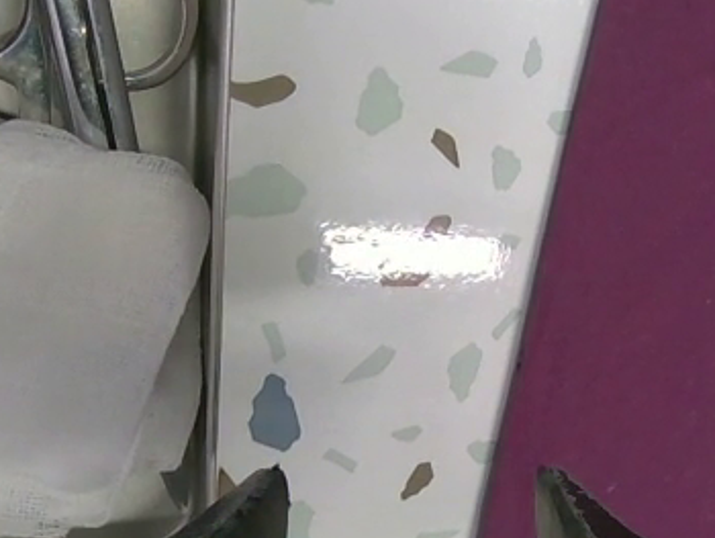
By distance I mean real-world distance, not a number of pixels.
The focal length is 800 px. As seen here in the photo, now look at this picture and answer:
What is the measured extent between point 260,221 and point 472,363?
71 millimetres

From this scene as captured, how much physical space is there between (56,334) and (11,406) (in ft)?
0.056

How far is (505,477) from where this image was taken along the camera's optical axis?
0.750ft

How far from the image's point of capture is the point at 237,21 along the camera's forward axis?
167mm

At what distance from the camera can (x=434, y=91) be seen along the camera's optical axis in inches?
7.27

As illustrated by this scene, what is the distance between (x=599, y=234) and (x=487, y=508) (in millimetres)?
88

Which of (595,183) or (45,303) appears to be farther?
(595,183)

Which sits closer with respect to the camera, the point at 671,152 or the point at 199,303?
the point at 199,303

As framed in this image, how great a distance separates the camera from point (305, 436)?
20.4 centimetres

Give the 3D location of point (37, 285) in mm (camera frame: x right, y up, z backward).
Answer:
(-55, -3, -147)

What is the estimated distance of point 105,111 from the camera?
0.505 feet

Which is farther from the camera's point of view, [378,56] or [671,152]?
[671,152]

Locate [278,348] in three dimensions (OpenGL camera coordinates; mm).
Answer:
(-18, -19, -193)

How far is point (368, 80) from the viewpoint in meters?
0.179

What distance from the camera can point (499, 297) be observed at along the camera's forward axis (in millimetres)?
209

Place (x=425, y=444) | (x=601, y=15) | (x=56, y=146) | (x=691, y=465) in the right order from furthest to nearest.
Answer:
(x=691, y=465) → (x=425, y=444) → (x=601, y=15) → (x=56, y=146)

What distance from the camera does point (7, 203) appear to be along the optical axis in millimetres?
137

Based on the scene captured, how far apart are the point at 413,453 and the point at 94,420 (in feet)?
0.299

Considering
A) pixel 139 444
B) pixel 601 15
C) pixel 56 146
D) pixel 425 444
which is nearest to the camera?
pixel 56 146

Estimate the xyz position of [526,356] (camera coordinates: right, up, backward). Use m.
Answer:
(0.047, -0.024, -0.216)

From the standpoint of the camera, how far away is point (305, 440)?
0.671 ft

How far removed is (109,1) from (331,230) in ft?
0.214

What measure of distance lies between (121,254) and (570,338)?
0.413 feet
